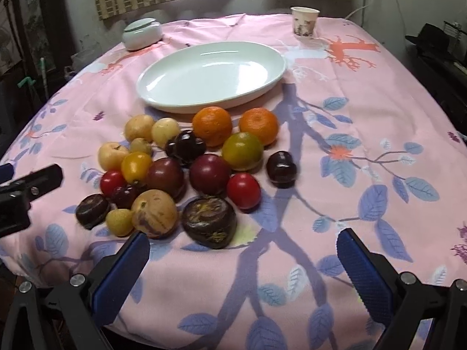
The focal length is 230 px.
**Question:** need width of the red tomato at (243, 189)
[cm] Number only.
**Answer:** 3.3

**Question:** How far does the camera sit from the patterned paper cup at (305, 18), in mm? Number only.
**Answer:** 461

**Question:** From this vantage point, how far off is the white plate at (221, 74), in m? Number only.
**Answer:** 0.378

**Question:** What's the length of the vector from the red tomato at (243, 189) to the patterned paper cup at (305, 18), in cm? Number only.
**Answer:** 50.2

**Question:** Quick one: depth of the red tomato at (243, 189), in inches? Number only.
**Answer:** 7.5

